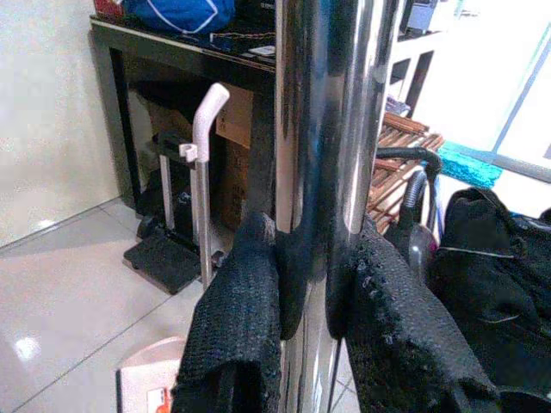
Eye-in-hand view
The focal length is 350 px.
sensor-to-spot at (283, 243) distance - 7.4 centimeters
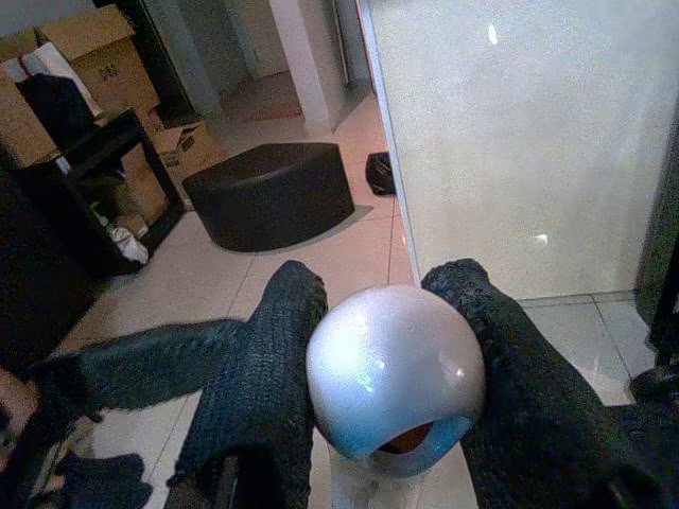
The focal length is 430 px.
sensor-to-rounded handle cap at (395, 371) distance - 6.2 centimeters
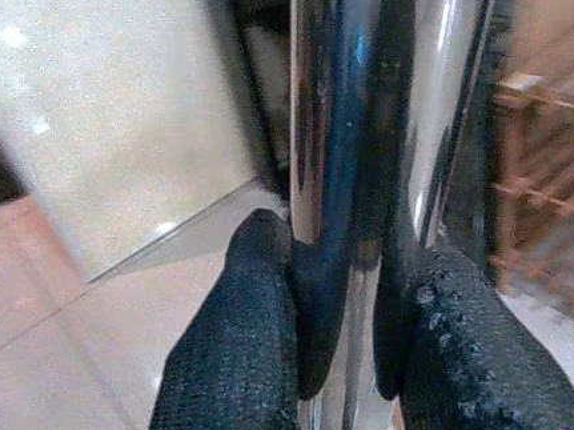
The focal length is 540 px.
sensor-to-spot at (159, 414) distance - 6.0 centimeters
